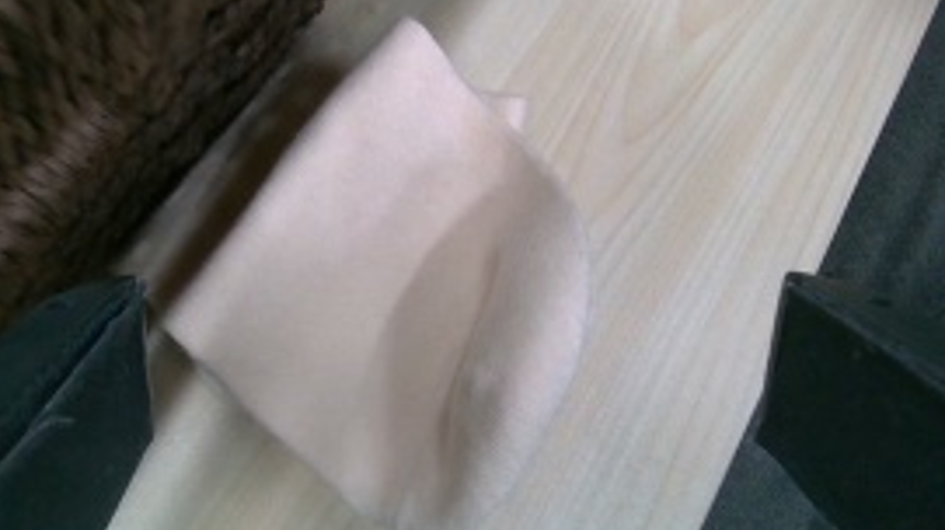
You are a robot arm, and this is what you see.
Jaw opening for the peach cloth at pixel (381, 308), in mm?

Around 71 millimetres.

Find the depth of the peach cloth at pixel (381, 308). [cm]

Around 15.2 centimetres.

